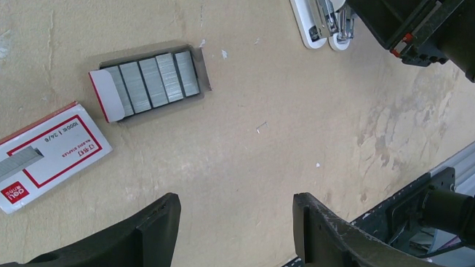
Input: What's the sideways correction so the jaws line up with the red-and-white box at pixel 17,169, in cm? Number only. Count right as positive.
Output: -13
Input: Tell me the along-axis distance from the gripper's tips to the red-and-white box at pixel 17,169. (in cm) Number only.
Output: 3
